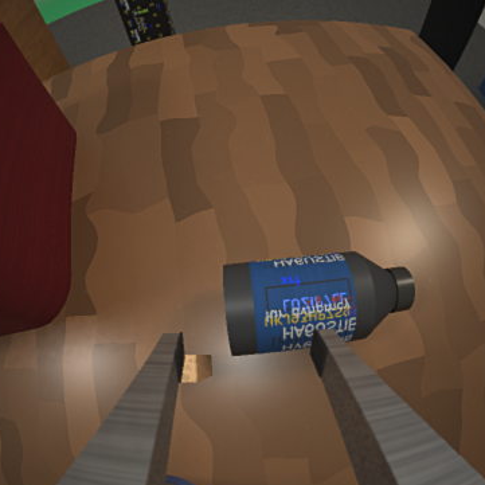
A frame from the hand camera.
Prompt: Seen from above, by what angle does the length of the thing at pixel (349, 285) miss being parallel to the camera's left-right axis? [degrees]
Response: around 6°

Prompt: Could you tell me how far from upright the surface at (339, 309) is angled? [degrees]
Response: around 68°

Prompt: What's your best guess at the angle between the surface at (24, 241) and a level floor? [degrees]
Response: around 90°

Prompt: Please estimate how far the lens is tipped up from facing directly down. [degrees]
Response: around 23°

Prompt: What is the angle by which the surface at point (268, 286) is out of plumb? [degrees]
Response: around 78°

